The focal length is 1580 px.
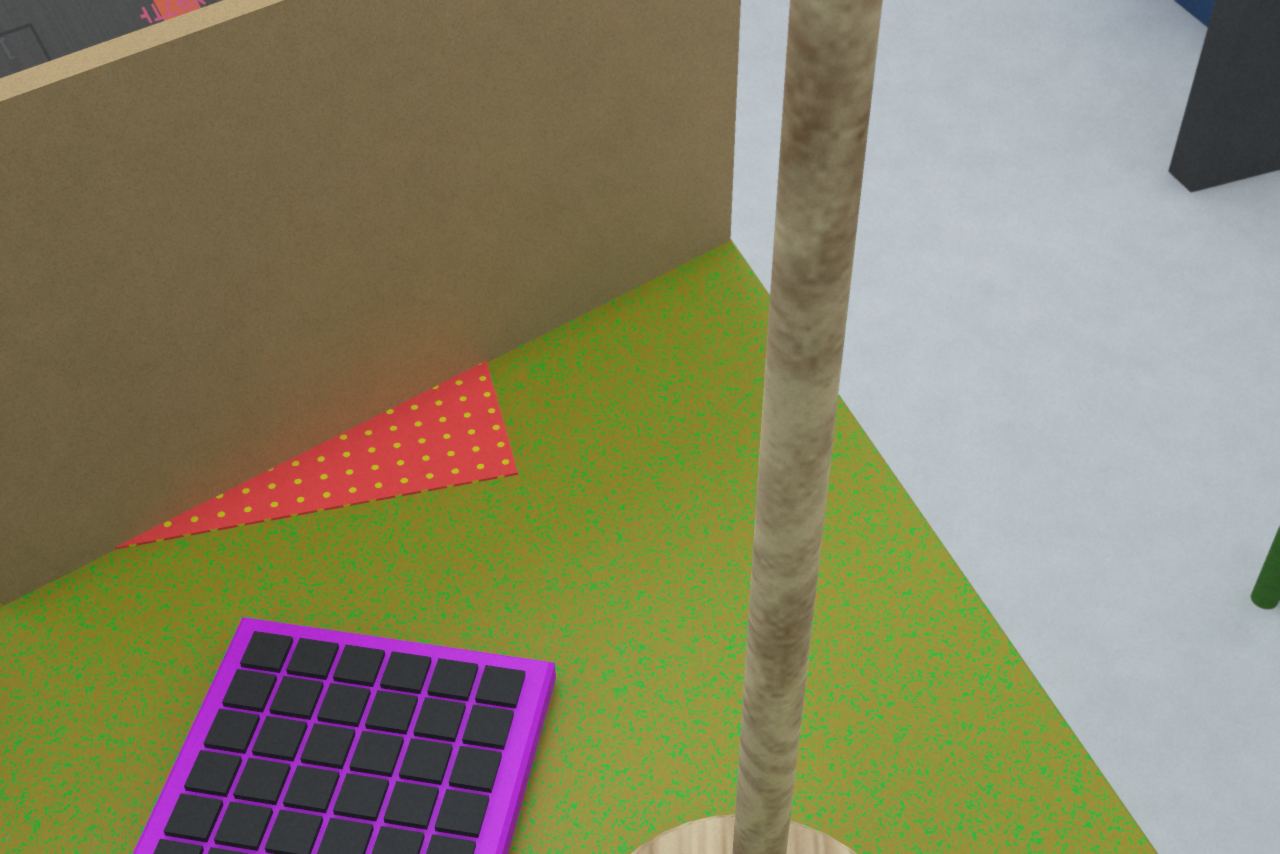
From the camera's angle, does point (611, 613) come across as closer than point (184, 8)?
Yes

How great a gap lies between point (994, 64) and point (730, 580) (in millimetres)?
1925

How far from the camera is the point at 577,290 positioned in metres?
0.78

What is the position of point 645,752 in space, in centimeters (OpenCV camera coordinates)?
(0.2, 12.5, 60.6)

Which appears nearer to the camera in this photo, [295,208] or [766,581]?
[766,581]

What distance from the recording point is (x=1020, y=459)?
1.81 metres

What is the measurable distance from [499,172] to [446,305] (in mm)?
68

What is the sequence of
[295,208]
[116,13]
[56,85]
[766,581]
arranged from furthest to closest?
[116,13], [295,208], [56,85], [766,581]

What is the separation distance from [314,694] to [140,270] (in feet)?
0.58

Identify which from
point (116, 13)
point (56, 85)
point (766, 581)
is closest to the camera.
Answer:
point (766, 581)

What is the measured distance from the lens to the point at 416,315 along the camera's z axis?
71.8cm

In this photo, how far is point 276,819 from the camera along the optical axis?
56.7cm

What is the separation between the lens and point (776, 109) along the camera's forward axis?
2.33m

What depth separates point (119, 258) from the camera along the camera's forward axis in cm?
60.0

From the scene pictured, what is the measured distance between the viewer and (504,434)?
72.9 centimetres

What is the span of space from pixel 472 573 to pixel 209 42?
0.24m

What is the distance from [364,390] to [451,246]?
79 millimetres

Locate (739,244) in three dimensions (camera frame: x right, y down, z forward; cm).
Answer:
(13.3, -24.3, 210.1)

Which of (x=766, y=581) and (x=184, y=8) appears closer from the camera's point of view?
(x=766, y=581)

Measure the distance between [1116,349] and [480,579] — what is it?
1445mm

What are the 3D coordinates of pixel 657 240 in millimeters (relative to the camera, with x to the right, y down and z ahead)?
(9, -94, 797)

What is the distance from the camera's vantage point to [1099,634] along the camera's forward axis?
1.63 m

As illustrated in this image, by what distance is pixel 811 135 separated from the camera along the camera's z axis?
0.29m
